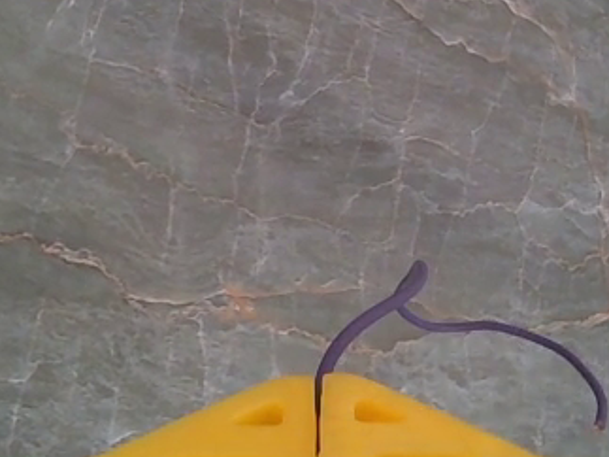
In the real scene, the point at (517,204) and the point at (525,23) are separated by 2.3 in, point to point.
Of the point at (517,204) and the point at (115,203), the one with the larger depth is the point at (517,204).
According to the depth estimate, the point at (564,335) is 9.0 in from the camera.
